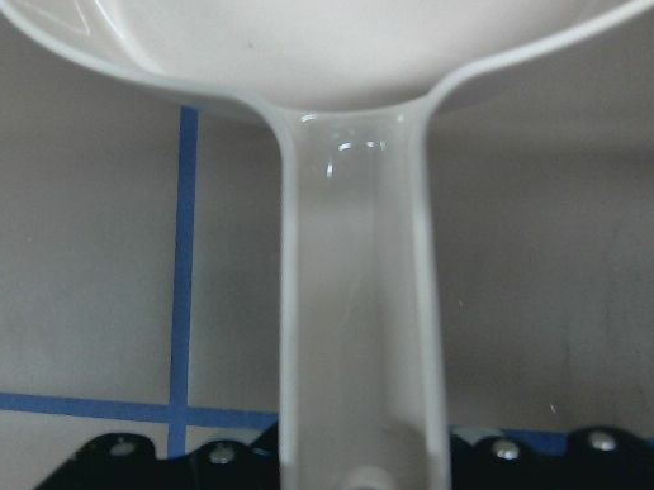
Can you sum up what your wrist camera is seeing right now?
A glossy whitish object with a broad, hollow upper part and a long handle is close to the camera, above a grey surface with blue lines and between dark gripper parts.
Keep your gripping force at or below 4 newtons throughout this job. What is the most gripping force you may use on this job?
I may use at most 4 newtons of gripping force.
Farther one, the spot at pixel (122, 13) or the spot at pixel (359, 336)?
The spot at pixel (122, 13)
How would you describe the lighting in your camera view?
Dim, with a few glossy highlights
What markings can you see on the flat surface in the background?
Straight blue lines that cross
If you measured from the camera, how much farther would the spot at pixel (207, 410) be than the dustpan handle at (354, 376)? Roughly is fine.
About 6 inches
